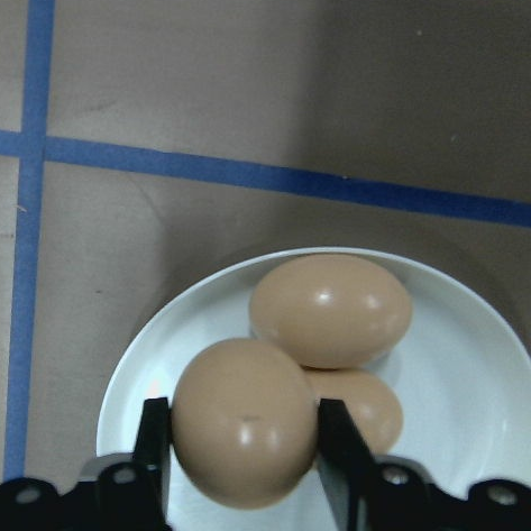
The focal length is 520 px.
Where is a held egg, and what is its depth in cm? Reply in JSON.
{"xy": [245, 432], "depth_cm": 13.5}
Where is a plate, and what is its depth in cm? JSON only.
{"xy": [487, 386], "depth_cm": 21.3}
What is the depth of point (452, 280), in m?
0.191
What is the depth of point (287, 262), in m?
0.193
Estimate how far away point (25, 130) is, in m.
0.204
